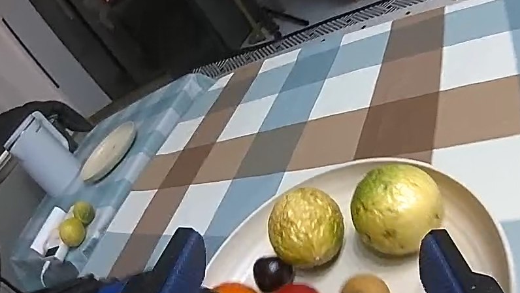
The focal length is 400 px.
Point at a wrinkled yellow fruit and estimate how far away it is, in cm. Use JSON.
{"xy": [305, 226], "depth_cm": 22.0}
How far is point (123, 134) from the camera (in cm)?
94.0
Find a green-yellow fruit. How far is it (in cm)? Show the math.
Pixel: (396, 208)
Edges: (349, 210), (444, 210)
Size in pixels = 444 - 349 = 95 px
Physical size ~ 4.9 cm
Distance = focal length * physical size / size in pixels = 400 * 4.9 / 95 = 20.6 cm
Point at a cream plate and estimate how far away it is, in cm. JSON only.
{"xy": [477, 216], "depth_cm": 19.1}
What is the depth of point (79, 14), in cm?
229.0
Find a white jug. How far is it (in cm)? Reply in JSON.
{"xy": [45, 159], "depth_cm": 95.5}
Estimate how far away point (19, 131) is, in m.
0.919
